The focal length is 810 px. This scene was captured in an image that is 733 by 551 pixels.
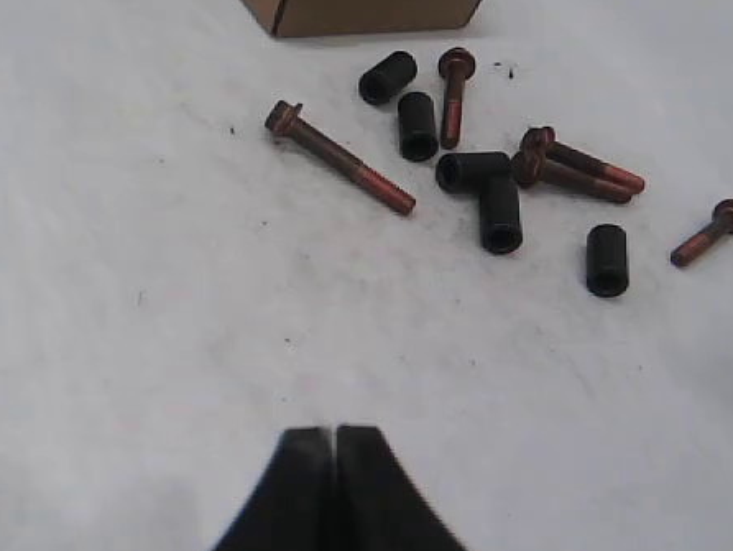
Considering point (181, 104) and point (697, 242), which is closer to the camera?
point (181, 104)

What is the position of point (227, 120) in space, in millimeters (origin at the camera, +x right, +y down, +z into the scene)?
(-60, -66, 344)

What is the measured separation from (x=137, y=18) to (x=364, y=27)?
0.125 metres

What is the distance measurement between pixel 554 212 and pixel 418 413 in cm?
16.1

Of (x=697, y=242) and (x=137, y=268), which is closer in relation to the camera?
(x=137, y=268)

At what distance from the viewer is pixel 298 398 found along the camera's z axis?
0.865 feet

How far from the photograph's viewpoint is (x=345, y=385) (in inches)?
10.86

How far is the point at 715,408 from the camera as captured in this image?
0.352m

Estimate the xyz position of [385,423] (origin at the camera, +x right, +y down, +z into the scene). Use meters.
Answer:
(0.006, 0.049, 0.273)

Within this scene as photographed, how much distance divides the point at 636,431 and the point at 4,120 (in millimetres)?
265

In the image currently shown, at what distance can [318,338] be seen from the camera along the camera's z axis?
285 mm

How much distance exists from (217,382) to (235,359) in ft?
0.038

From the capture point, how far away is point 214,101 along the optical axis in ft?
1.146

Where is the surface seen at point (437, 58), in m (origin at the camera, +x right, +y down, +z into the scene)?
(0.040, -0.123, 0.460)

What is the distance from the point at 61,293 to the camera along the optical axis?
252mm

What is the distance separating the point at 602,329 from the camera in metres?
0.355

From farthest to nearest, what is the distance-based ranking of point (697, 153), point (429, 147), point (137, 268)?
1. point (697, 153)
2. point (429, 147)
3. point (137, 268)

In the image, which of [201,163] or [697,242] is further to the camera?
[697,242]

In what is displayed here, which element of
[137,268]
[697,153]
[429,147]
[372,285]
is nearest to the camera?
[137,268]

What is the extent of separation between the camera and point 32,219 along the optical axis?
26.6 cm

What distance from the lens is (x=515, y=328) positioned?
0.332 meters

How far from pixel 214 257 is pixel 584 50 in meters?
0.354

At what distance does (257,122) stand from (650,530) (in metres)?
0.222
